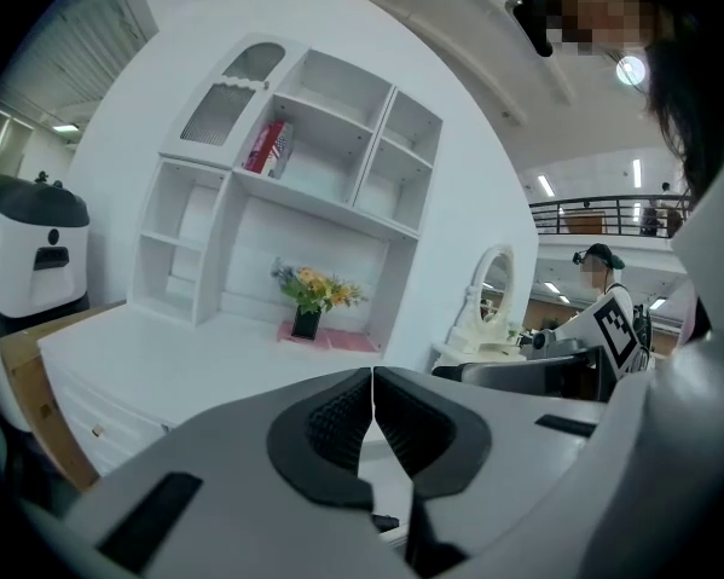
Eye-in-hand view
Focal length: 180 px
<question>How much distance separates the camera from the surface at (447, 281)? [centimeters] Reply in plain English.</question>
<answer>The surface at (447, 281) lies at roughly 111 cm from the camera.</answer>
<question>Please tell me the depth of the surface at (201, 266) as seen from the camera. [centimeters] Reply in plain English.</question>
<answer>Looking through the camera, the surface at (201, 266) is about 45 cm away.</answer>
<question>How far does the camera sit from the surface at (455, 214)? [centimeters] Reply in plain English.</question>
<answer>The surface at (455, 214) has a depth from the camera of 104 cm.</answer>
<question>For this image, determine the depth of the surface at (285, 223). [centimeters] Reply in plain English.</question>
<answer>As far as I can tell, the surface at (285, 223) is 72 cm from the camera.</answer>
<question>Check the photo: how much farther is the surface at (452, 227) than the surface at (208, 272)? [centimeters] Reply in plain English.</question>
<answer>In this image, the surface at (452, 227) is behind the surface at (208, 272) by roughly 55 cm.</answer>
